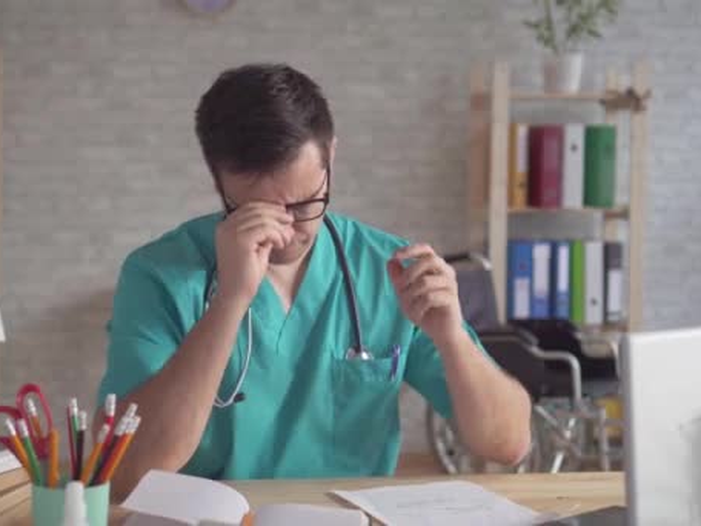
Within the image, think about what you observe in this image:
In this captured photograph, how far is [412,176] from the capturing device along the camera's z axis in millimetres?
4086

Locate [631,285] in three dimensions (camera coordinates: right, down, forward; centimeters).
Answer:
(102, 8, 389)

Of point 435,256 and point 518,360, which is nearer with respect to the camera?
point 435,256

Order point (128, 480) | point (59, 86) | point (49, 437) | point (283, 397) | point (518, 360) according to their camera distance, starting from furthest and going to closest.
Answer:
point (59, 86), point (518, 360), point (283, 397), point (128, 480), point (49, 437)

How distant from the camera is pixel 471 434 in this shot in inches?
62.3

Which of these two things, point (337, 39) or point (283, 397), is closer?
point (283, 397)

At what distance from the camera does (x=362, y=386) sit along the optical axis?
1635 millimetres

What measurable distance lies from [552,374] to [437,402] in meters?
1.65

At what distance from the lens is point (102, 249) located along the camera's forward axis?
397 cm

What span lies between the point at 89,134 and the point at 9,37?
447 millimetres

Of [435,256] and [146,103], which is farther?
[146,103]

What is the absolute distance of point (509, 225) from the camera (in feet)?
13.7

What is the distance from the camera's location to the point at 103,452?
1045 mm

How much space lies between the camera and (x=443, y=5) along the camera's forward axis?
4049mm

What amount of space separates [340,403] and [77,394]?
8.49 ft

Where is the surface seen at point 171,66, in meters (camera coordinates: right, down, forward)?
(-0.67, -0.73, 3.95)

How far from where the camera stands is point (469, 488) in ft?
4.53

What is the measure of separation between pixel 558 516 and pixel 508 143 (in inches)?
106

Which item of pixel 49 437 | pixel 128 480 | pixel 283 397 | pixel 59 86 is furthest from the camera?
pixel 59 86

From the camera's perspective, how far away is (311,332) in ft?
5.45

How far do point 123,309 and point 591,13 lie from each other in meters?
2.81

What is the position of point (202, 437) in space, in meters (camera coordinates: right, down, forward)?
(-0.22, 0.26, 1.56)

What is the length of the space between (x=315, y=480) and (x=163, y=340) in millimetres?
313
